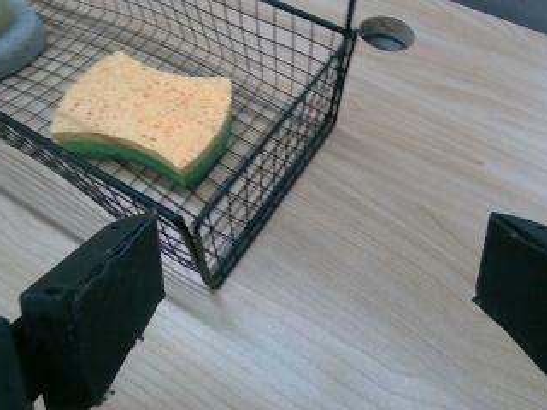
From where the camera sits, does the surface at 243,330 lie nearer than the sponge at 142,115?
1) No
2) Yes
Answer: 2
In terms of depth, which comes first from the camera: the surface at 351,228 or the surface at 339,380?
1) the surface at 339,380
2) the surface at 351,228
Answer: 1
Where along the depth axis is the surface at 197,257, counting from the camera?
1) 33.1 cm
2) 16.0 cm
3) 7.7 cm
4) 68.3 cm
Answer: 2
